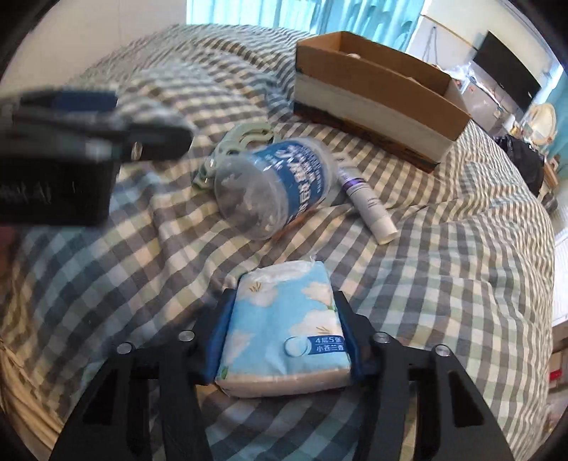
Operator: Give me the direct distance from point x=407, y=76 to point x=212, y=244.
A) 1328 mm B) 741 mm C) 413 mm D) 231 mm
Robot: C) 413 mm
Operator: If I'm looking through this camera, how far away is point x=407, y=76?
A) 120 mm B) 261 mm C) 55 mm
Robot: B) 261 mm
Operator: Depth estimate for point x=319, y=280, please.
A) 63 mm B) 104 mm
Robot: B) 104 mm
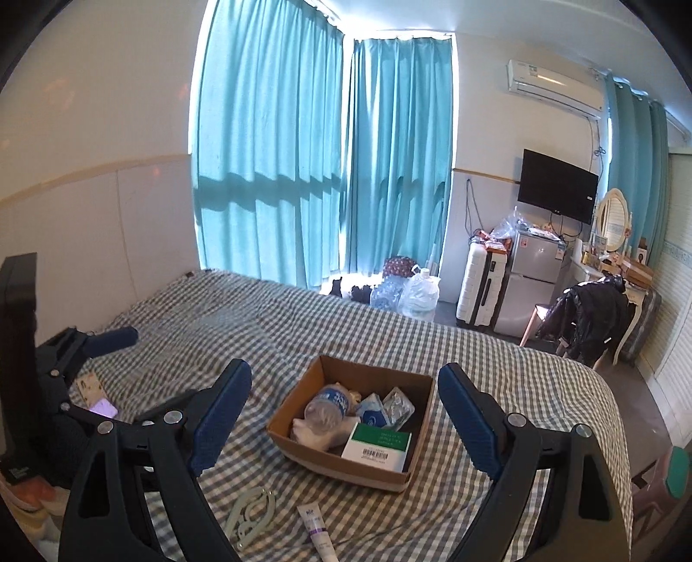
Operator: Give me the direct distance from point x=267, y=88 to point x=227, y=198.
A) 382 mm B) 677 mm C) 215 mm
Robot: B) 677 mm
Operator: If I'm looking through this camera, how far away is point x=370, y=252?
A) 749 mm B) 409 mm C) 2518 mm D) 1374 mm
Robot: C) 2518 mm
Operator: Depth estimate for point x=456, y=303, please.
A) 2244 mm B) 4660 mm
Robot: A) 2244 mm
